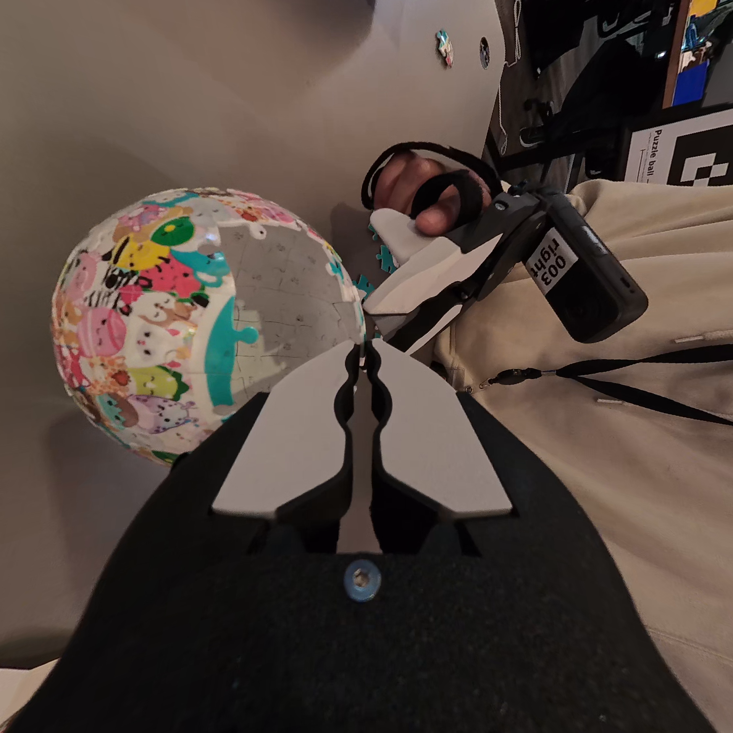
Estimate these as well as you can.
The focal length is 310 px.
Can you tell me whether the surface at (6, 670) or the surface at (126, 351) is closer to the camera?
the surface at (126, 351)
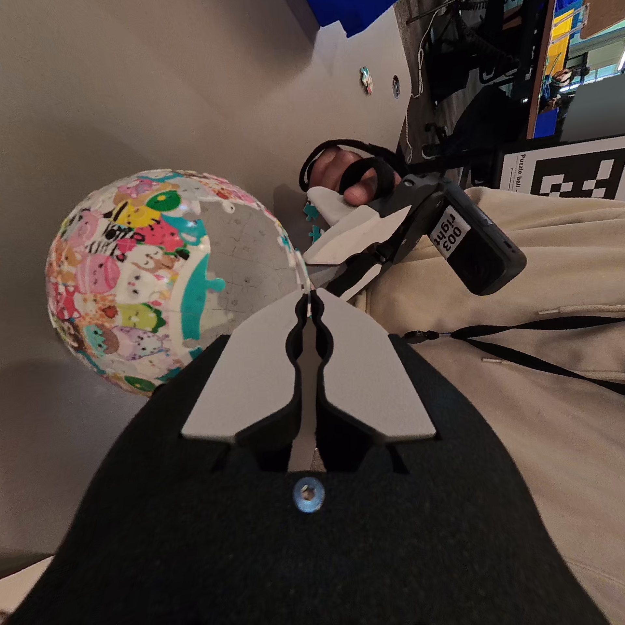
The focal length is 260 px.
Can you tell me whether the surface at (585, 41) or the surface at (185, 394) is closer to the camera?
the surface at (185, 394)
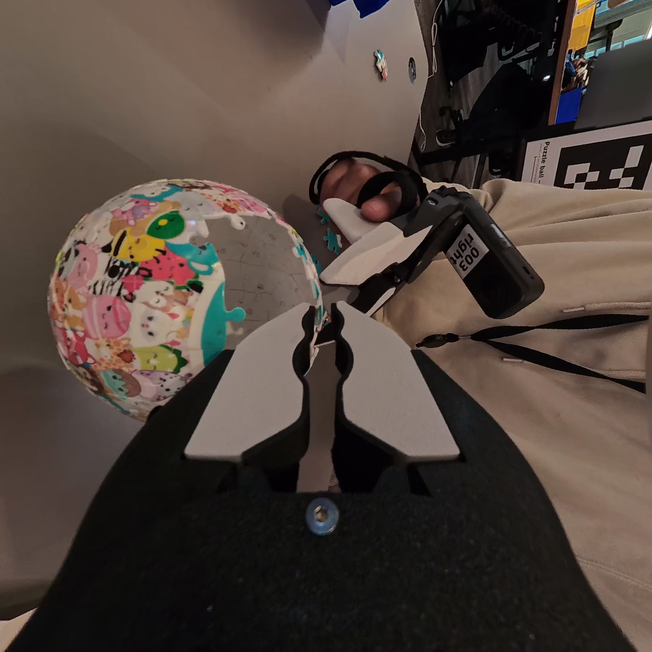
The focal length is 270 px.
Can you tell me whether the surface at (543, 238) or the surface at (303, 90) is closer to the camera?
the surface at (303, 90)
